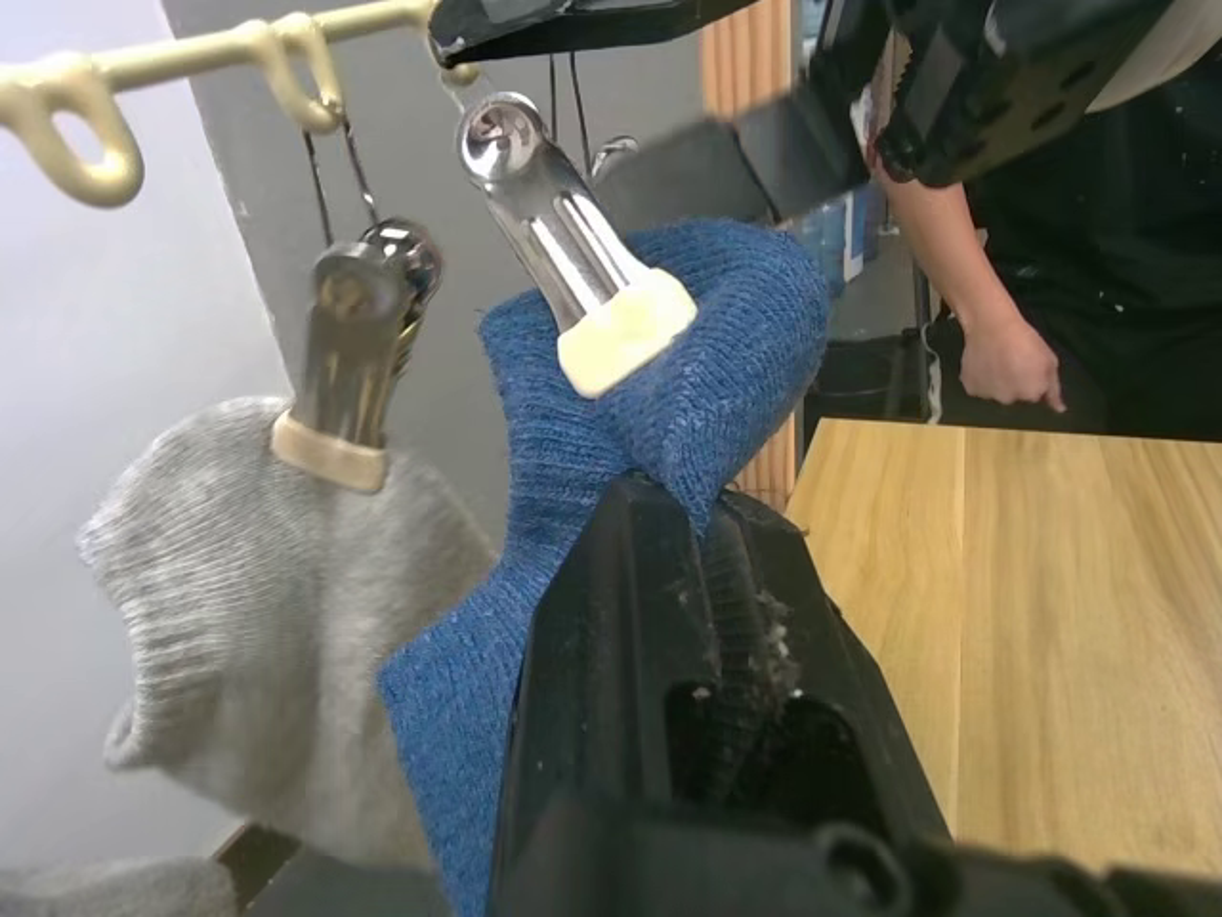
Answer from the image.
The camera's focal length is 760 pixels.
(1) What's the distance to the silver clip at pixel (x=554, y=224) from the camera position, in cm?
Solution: Approximately 11.1 cm
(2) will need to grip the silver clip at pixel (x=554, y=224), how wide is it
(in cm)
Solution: Approximately 1.4 cm
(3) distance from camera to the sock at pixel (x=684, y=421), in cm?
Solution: Approximately 8.7 cm
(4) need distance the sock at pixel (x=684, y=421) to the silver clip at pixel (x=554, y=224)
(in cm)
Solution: Approximately 4.2 cm
